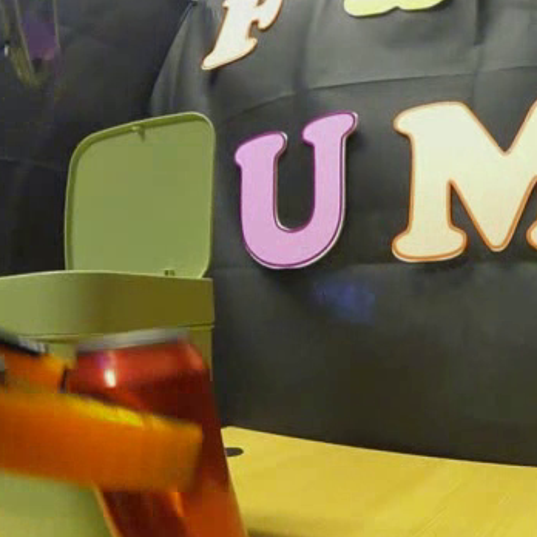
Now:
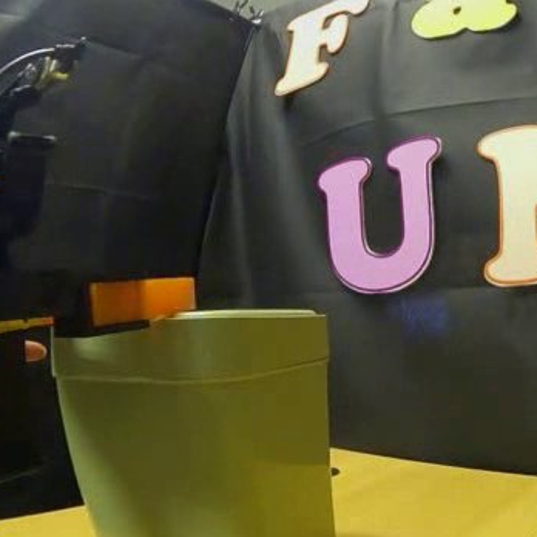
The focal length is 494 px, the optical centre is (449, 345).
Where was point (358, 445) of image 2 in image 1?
[260, 424]
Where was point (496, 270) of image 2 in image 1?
[403, 246]
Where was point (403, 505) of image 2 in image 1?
[306, 486]
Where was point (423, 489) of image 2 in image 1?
[323, 470]
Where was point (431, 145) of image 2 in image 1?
[347, 120]
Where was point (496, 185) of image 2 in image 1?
[409, 161]
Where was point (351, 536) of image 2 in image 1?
[256, 517]
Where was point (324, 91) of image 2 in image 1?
[250, 66]
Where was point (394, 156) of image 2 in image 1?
[310, 130]
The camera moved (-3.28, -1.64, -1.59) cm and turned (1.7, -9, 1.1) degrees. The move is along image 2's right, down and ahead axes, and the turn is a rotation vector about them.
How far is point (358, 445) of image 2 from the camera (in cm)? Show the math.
In image 1: (260, 424)
Lens distortion: too large to triangulate
Depth ≈ 98.8 cm
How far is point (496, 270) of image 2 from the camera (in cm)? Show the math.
In image 1: (403, 246)
Lens distortion: too large to triangulate
Depth ≈ 82.4 cm
